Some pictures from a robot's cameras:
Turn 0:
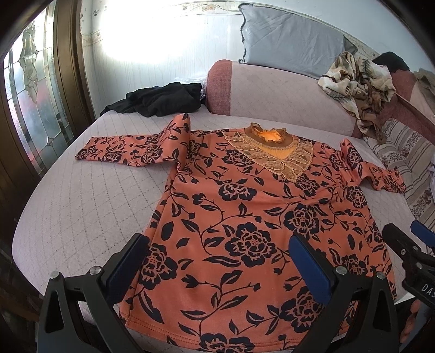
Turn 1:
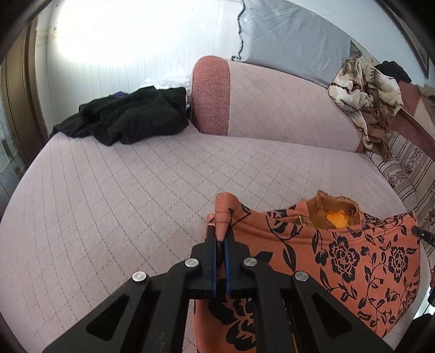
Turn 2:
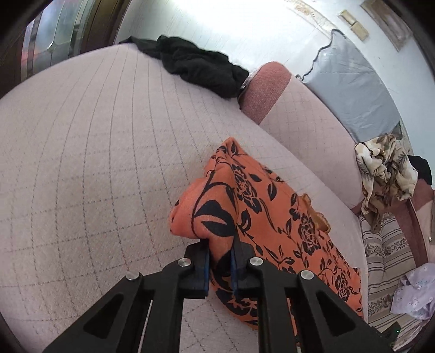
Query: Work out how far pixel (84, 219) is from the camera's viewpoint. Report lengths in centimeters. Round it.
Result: I'd estimate 12 cm.
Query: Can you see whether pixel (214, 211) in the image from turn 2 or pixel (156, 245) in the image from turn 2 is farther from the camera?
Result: Pixel (156, 245) in the image from turn 2 lies farther out.
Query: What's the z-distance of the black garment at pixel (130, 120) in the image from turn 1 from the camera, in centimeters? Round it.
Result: Depth: 30 cm.
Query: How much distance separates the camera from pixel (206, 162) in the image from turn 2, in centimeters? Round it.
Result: That's 26 cm.
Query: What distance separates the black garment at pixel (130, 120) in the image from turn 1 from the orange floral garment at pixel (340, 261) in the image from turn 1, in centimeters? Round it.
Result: Somewhere around 46 cm.
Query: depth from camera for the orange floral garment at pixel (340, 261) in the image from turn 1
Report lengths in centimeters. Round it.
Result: 18 cm from the camera.
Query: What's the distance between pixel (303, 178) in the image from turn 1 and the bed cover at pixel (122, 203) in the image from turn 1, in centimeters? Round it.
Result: It comes to 36 cm.
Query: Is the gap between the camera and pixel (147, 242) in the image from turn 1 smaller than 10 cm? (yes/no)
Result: no
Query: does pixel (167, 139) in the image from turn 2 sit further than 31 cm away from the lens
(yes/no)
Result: no
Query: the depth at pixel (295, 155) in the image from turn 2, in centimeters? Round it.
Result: I'd say 54 cm.
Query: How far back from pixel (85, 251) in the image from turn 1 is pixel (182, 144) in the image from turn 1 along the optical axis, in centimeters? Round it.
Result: Pixel (182, 144) in the image from turn 1 is 20 cm farther back.
